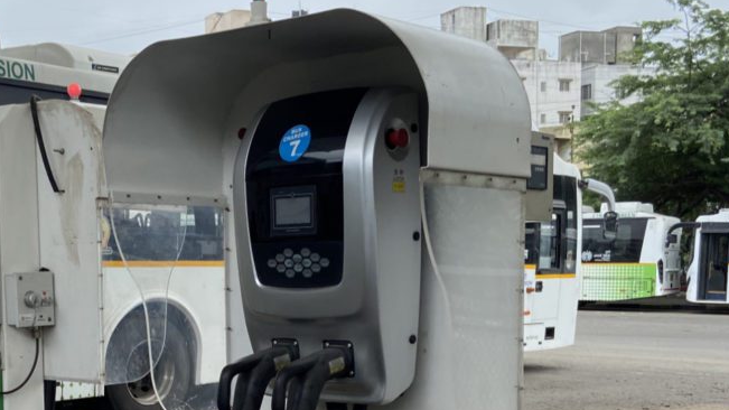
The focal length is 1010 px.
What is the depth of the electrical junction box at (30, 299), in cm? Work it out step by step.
Edges: (30, 271), (30, 328)
Physical size: about 21.8 cm
Size in pixels = 328 - 271 = 57 px
Depth = focal length * physical size / size in pixels = 1010 * 21.8 / 57 = 386.3 cm
